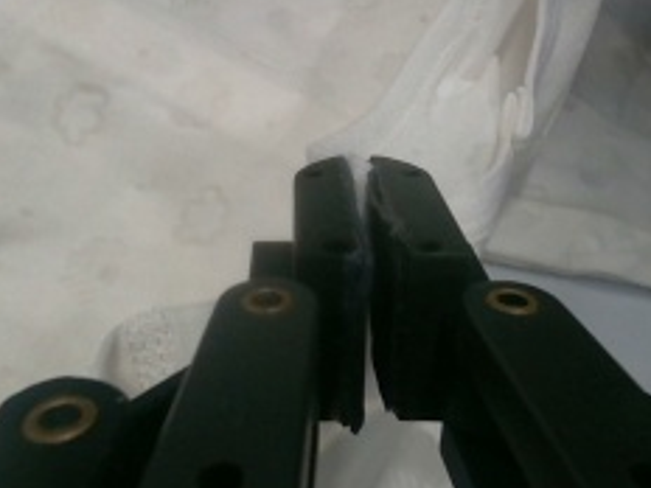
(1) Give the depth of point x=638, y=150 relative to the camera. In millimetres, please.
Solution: Roughly 230 millimetres
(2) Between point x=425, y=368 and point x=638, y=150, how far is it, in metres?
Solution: Roughly 0.182 metres
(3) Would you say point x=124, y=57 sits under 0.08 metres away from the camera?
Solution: Nope
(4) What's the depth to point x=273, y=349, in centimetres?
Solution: Roughly 7.1 centimetres
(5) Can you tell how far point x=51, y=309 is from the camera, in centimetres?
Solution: Roughly 15.4 centimetres
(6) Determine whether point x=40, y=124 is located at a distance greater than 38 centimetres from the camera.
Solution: Nope
